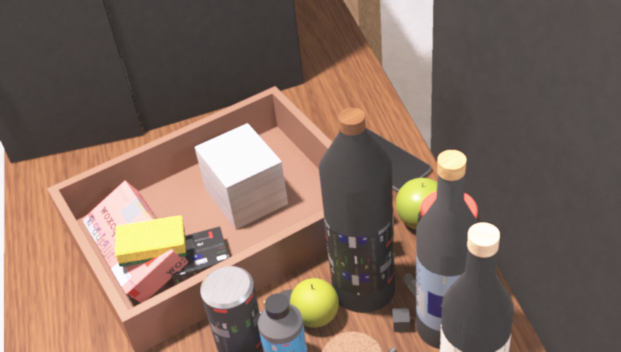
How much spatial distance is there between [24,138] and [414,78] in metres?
1.485

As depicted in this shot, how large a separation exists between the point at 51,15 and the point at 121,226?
1.127 feet

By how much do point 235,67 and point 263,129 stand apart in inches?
4.74

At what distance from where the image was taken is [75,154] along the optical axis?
1.414 m

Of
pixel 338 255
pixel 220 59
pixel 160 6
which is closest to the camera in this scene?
pixel 338 255

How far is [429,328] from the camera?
105.0 cm

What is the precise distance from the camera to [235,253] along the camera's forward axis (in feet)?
3.990

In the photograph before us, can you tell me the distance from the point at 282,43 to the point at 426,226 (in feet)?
1.918

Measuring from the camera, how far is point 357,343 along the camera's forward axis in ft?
3.045

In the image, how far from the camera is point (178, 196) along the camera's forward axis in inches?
51.66

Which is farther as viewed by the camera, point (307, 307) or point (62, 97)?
point (62, 97)

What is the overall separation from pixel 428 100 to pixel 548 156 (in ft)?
3.351

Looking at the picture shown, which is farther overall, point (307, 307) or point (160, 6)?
point (160, 6)

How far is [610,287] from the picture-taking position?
141.0 centimetres

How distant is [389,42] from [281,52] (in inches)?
54.06

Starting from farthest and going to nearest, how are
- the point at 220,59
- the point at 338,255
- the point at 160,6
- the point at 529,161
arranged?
1. the point at 529,161
2. the point at 220,59
3. the point at 160,6
4. the point at 338,255

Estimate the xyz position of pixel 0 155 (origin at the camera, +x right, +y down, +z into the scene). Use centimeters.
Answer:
(-94.2, -6.1, 251.1)

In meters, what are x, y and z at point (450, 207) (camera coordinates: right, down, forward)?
(0.155, 0.035, 0.917)

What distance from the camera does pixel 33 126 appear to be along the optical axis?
1.369 m

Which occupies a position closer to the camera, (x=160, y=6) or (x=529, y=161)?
(x=160, y=6)

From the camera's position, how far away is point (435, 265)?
0.959m

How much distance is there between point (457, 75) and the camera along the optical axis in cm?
190.2

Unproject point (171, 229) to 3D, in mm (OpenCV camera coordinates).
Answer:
(-194, 74, 1158)
